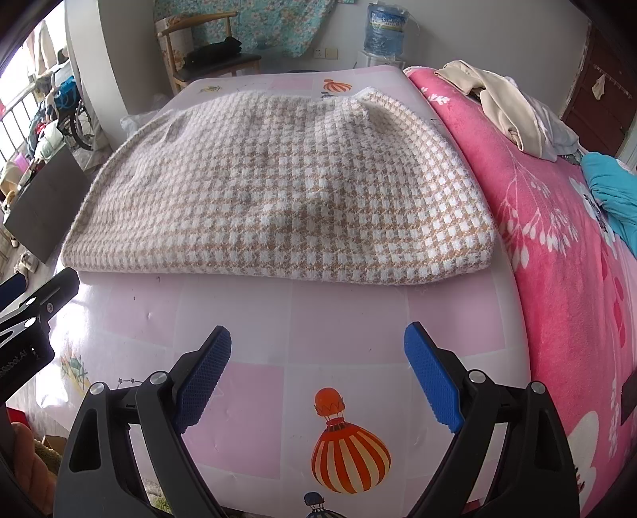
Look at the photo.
How far is the point at (x=169, y=211) from where the picture was taken (mm)? Roughly is fine.
189 mm

How far is the point at (x=436, y=383) from where the picture was taken (mm)? Roughly is fine.
76 mm

How far is the point at (x=186, y=360) from where the picture was taken (mm)? Roughly is fine.
80 mm

How far is the point at (x=243, y=317) from where the picture was taken (mm)? Roughly is fine.
191 mm

How far is the point at (x=400, y=126) from where the picture was taken (mm)? Roughly is fine.
269 mm

How far is the point at (x=141, y=140) from where the picture was taken (mm)? Roughly is fine.
267 mm

please estimate depth for the point at (x=471, y=228)
Report lengths in mm. Roughly is fine.
170 mm

